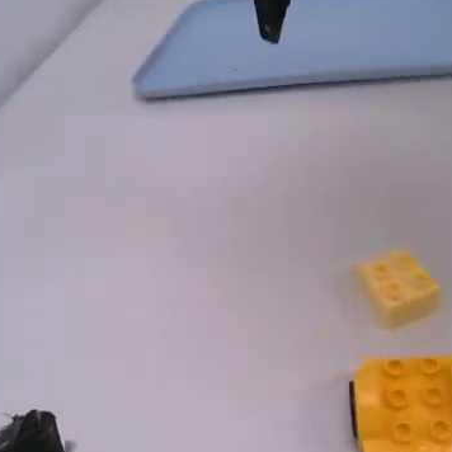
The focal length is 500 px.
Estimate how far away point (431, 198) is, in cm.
34.5
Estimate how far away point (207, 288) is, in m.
0.319
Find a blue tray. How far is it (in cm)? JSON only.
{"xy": [391, 29], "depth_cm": 53.8}
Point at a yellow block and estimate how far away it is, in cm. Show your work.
Pixel: (401, 288)
Edges: (385, 255), (417, 319)
Span in the image = sqrt((417 - 385)^2 + (319 - 255)^2) = 72 px
Real span ≈ 4.1 cm
Distance from the camera = focal length * real span / span in the image = 500 * 4.1 / 72 = 28.5 cm
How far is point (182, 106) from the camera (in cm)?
49.9
